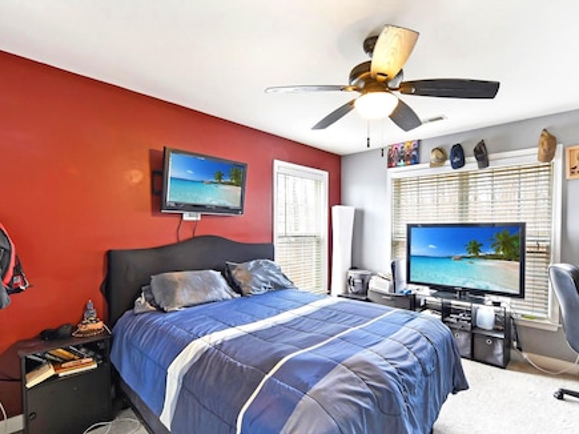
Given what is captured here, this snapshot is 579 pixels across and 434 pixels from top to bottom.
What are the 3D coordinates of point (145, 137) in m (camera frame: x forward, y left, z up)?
(2.91, 1.19, 0.67)

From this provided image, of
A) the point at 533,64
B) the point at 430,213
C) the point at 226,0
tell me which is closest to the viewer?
the point at 226,0

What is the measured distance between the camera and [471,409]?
217 centimetres

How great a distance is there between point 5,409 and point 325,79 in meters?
3.12

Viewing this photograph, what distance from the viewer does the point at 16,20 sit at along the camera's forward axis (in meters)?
1.97

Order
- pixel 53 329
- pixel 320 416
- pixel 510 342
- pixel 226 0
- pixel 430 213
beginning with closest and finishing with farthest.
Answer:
pixel 320 416 < pixel 226 0 < pixel 53 329 < pixel 510 342 < pixel 430 213

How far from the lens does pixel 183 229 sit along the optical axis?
10.3 ft

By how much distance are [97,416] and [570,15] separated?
3.74 meters

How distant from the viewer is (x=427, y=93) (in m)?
1.77

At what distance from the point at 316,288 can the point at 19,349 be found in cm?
308

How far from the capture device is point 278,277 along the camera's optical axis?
3.26 metres

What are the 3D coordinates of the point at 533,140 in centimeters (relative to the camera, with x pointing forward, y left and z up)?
(293, -245, 76)

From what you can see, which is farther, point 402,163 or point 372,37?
point 402,163

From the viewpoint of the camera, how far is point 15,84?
236 cm

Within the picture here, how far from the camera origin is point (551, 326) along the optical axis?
2.75 metres

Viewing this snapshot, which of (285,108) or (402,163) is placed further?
(402,163)

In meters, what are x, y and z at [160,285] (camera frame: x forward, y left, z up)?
(2.61, 0.99, -0.55)

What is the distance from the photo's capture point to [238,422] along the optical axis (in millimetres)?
1226

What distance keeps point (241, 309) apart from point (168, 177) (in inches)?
51.0

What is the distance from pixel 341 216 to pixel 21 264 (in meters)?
3.18

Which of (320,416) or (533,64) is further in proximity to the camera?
(533,64)

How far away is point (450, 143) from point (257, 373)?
3.34 metres

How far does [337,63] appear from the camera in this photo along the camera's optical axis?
2164 mm
